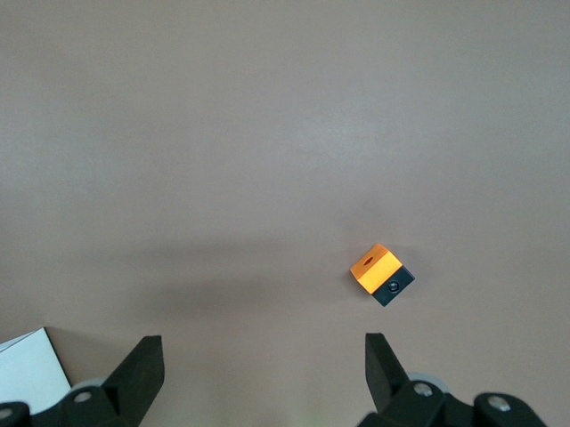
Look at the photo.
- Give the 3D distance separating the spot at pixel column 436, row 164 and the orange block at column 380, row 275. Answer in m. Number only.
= 0.226
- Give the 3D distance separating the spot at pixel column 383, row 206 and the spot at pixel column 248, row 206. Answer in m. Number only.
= 0.242
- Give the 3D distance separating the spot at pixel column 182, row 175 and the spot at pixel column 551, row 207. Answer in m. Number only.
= 0.669
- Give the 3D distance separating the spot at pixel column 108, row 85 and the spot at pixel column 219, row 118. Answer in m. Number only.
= 0.205
